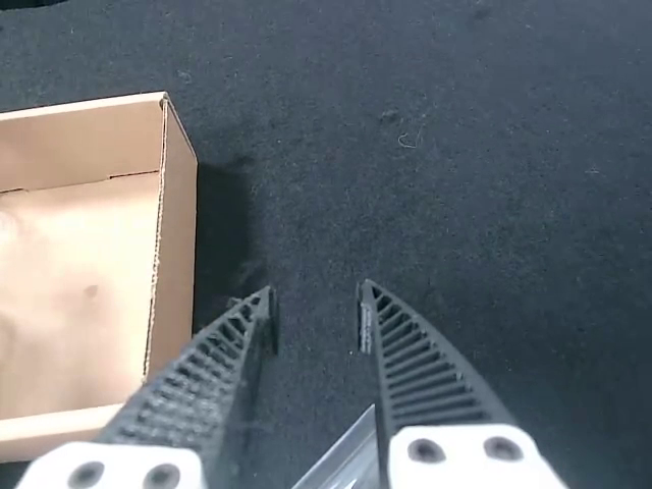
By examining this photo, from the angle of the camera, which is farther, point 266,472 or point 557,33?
point 557,33

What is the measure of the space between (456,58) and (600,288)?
0.518ft

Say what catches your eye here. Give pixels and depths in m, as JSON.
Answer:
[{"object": "box", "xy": [92, 255], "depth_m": 0.240}]

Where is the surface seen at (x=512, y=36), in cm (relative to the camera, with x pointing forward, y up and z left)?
(28.3, 12.4, -11.7)

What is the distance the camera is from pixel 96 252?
0.240m

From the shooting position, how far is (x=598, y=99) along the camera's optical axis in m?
0.253

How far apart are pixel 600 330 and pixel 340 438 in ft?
0.385

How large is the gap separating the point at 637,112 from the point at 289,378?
0.226m

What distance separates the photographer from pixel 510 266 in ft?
0.700

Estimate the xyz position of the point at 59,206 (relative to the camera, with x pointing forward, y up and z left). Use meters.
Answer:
(0.257, 0.019, 0.145)

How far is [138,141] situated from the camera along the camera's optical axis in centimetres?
24.2

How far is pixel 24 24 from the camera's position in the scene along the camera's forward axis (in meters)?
0.349

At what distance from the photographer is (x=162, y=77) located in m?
0.306

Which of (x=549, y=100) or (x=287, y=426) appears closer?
(x=287, y=426)

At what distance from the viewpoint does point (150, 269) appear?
0.758 feet

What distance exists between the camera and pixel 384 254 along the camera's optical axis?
22.4 cm

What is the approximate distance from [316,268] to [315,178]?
0.054m
